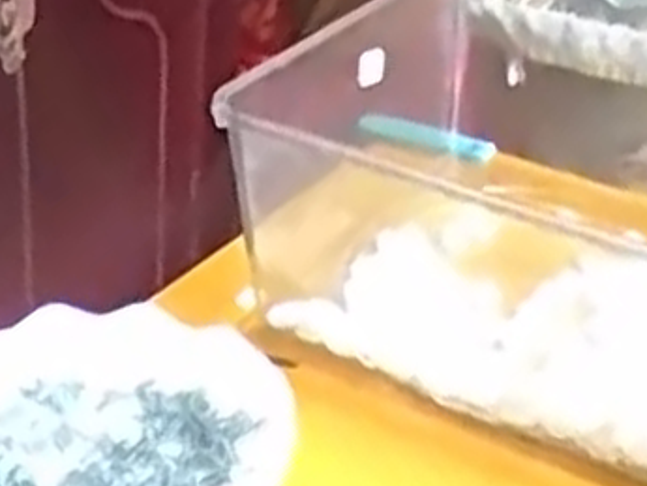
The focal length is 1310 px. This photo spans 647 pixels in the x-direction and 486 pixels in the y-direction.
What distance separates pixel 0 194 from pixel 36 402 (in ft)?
1.191

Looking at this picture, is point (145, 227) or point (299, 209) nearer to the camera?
point (299, 209)

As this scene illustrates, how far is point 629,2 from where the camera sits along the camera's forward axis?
1.194 meters

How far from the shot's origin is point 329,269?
0.766 metres

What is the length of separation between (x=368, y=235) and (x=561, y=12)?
0.487m

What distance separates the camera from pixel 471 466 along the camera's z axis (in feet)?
2.080

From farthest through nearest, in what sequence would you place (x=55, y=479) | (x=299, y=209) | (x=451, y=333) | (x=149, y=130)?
(x=149, y=130) → (x=299, y=209) → (x=451, y=333) → (x=55, y=479)

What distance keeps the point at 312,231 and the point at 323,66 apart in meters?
0.113

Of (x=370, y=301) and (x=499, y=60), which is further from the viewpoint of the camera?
(x=499, y=60)

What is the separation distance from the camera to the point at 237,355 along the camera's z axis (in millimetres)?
673

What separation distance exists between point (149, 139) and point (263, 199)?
36.4cm

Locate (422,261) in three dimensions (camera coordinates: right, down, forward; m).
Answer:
(0.060, 0.011, 0.793)

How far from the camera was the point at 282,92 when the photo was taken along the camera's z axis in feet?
2.340

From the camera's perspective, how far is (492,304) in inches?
30.17

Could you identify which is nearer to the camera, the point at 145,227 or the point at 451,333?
the point at 451,333

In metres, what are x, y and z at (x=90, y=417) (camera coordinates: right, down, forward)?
(-0.115, 0.087, 0.646)

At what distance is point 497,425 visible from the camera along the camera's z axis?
2.151 feet

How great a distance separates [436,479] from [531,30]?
0.681 metres

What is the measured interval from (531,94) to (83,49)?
433 mm

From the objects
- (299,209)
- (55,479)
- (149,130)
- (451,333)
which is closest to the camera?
(55,479)

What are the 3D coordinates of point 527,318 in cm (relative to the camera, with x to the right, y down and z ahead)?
(11.4, 4.2, 73.8)

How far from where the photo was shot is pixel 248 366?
66.7 cm

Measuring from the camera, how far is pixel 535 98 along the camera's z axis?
1.268m
